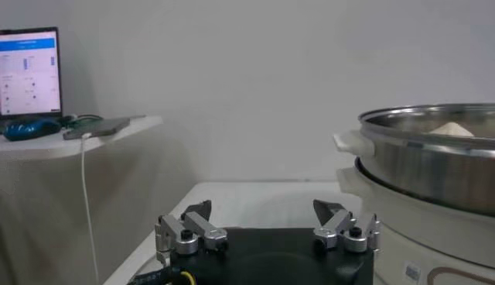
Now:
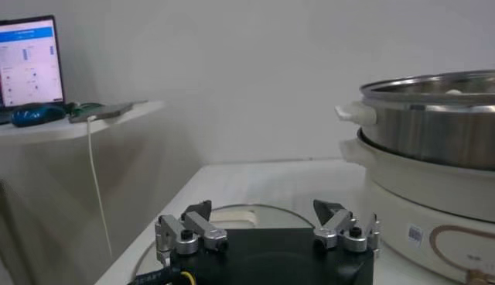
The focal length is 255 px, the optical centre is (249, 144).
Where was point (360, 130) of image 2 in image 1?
[358, 159]
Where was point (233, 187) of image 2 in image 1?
[228, 206]
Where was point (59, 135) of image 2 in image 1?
[51, 153]
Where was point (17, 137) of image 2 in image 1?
[9, 153]
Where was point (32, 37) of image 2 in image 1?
[34, 47]
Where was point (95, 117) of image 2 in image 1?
[90, 134]
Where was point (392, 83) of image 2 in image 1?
[391, 111]
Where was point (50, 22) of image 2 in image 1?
[53, 33]
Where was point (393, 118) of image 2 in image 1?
[390, 153]
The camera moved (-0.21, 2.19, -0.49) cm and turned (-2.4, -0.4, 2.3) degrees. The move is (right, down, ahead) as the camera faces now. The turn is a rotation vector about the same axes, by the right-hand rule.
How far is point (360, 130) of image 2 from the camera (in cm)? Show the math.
Match in image 1: (358, 159)
Lens distortion: small
Without the rotation = (358, 159) rotated by (2.4, 0.4, -2.3) degrees = (360, 144)
Disparity in y = 144 − 130 = 14 px
Pixels from centre = 144 − 144 = 0 px
Depth = (focal length × move down − pixels from centre × move ahead) / disparity = (255 × 2.19 − 0 × (-0.49)) / 14 = (558.45 − 0) / 14 = 558.45 / 14 = 39.9 cm
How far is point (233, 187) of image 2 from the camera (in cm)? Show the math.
Match in image 1: (228, 206)
Lens distortion: small
Without the rotation = (228, 206) rotated by (2.4, 0.4, -2.3) degrees = (232, 196)
Disparity in y = 196 − 187 = 9 px, too small to triangulate
Estimated depth ≈ 61.3 cm
